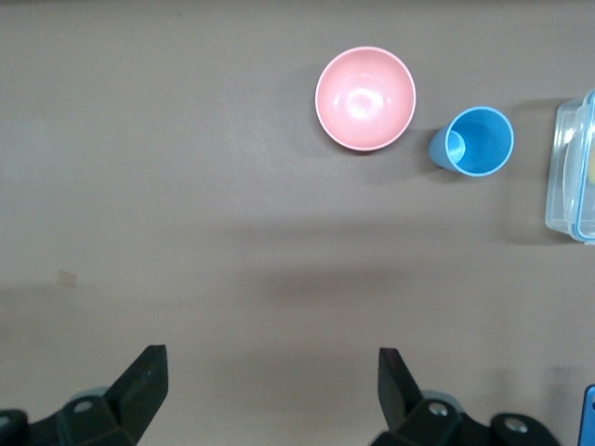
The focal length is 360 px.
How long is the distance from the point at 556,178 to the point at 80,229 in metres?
0.735

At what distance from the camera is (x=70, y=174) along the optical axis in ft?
1.828

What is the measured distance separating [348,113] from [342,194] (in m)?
0.119

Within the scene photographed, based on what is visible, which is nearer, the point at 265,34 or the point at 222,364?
the point at 265,34

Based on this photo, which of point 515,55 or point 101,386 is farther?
point 101,386

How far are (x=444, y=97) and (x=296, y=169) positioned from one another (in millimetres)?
244

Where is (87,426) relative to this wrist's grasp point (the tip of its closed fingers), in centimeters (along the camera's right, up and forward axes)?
(-4.7, 0.5, -6.7)

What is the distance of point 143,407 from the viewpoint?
12.7 cm

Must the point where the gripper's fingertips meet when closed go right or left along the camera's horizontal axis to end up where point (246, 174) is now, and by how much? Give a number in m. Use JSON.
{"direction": "left", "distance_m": 0.070}

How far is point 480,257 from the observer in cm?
55.8

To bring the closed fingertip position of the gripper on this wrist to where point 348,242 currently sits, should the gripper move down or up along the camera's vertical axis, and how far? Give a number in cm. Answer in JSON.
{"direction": "up", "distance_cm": 3.2}

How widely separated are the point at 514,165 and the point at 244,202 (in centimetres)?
41.4

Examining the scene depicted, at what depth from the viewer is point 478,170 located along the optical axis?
1.538ft

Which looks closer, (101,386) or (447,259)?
(447,259)

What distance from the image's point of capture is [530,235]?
0.552m

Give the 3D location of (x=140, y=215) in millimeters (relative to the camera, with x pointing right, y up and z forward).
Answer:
(-250, 15, 563)

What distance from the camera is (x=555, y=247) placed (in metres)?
0.553

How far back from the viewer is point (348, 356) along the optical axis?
1.915 ft

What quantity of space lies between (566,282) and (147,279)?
2.178 ft

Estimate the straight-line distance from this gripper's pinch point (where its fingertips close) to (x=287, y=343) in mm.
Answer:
440

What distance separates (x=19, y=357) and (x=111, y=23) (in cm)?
55.9

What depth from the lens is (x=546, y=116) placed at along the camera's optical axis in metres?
0.528

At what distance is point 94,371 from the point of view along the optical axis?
1.965 feet

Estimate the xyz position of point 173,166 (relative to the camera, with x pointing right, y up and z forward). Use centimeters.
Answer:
(-19.4, 8.9, 55.2)

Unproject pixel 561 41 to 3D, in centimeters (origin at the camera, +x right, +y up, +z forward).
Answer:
(37.7, 26.5, 51.5)
